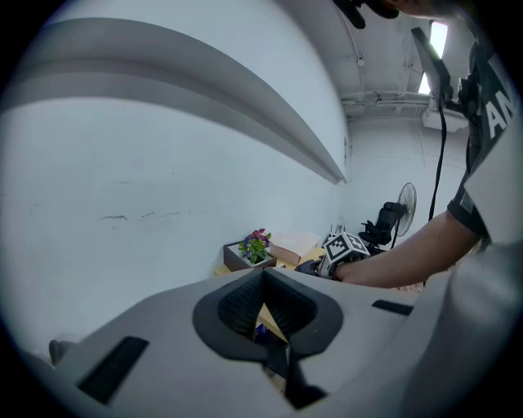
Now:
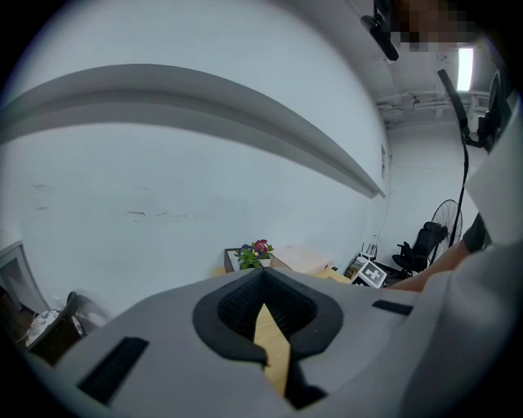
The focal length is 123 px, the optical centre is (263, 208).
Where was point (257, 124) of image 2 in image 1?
[247, 111]
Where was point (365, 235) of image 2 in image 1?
[332, 217]
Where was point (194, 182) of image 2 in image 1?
[186, 171]
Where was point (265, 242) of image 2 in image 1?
[262, 231]
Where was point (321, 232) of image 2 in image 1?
[301, 217]
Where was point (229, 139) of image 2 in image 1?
[222, 124]
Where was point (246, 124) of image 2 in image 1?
[238, 110]
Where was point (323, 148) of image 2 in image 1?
[301, 140]
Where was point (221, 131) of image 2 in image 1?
[214, 115]
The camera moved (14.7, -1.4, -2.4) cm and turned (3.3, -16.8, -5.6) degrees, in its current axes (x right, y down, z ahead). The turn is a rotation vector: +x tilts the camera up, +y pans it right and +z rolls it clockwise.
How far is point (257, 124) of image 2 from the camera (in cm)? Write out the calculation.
Same point in image 1: (247, 111)
Lens distortion: too large to triangulate
Depth by eye ≈ 52.6 cm
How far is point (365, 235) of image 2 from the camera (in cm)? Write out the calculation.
Same point in image 1: (332, 217)
Lens distortion: too large to triangulate
Depth by eye ≈ 177.2 cm
